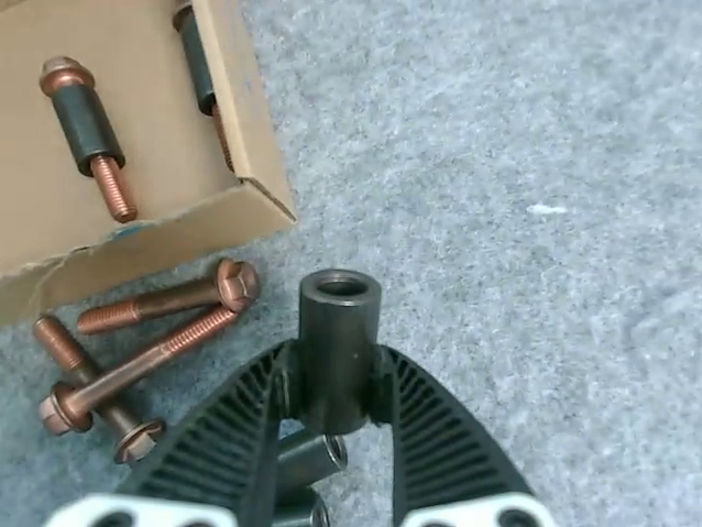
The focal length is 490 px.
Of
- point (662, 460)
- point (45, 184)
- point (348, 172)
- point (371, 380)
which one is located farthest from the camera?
point (45, 184)

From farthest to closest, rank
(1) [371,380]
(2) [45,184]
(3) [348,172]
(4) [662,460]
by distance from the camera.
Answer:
(2) [45,184] > (3) [348,172] > (4) [662,460] > (1) [371,380]

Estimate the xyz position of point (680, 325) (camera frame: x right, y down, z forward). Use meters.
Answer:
(0.111, 0.021, 0.166)

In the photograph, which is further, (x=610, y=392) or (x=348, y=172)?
(x=348, y=172)

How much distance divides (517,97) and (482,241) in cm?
5.8

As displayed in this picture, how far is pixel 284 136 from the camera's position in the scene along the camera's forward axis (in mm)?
206

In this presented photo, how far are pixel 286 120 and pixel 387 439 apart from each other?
0.132m

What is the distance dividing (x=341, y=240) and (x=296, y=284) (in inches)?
0.97

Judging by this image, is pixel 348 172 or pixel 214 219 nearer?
pixel 214 219

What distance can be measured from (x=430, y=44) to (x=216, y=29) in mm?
86

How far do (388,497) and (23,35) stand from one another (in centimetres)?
26.4

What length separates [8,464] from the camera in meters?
0.204

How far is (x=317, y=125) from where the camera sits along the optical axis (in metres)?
0.204

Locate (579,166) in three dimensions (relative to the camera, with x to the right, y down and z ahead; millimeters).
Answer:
(84, -36, 181)

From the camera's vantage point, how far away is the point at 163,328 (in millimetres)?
202

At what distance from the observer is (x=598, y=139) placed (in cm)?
18.1

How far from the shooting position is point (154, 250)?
17.7 centimetres

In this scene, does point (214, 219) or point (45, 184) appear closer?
point (214, 219)

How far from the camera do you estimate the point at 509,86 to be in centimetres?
19.1

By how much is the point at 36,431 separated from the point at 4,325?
0.047 meters

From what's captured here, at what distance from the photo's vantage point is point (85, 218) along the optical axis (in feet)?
0.706

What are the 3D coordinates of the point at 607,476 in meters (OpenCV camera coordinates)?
(0.085, 0.070, 0.162)

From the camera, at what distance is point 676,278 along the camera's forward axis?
168 mm
